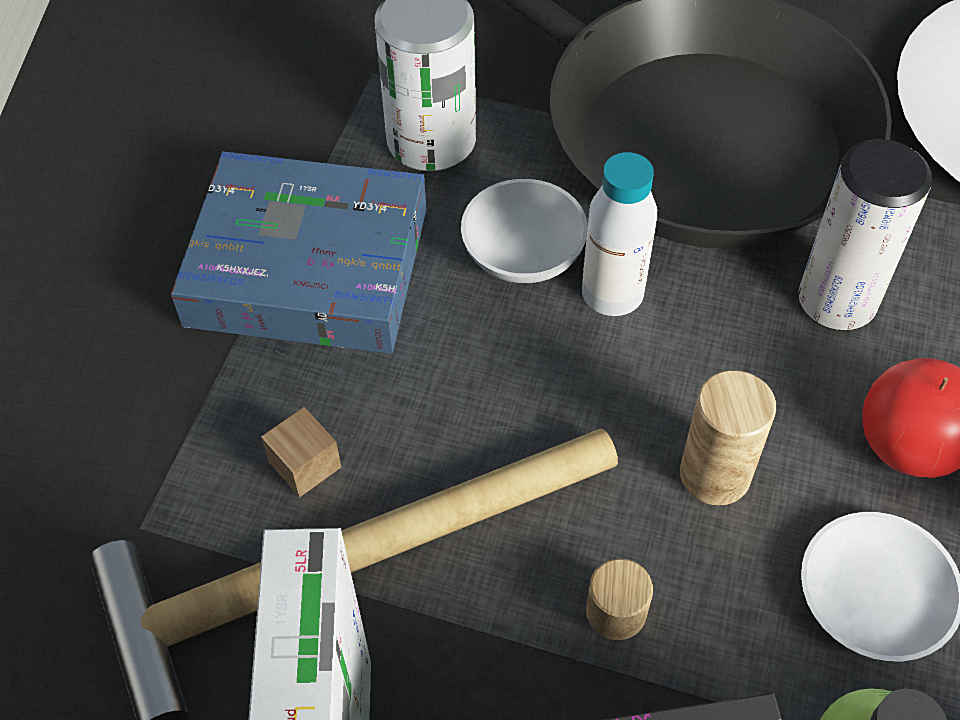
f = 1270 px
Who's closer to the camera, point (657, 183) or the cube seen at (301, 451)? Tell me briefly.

Pretty sure it's the cube seen at (301, 451).

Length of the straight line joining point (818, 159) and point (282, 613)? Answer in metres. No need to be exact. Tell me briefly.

0.56 meters

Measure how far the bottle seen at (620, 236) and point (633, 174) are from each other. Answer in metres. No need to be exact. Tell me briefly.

About 0.04 meters apart.

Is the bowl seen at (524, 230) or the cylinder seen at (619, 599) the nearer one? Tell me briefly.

It looks like the cylinder is nearer.

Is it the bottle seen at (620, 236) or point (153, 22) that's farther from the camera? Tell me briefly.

The more distant is point (153, 22).

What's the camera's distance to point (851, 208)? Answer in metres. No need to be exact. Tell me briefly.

Somewhere near 0.75 meters.

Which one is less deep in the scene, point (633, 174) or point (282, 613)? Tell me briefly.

Point (282, 613) is the nearer one.

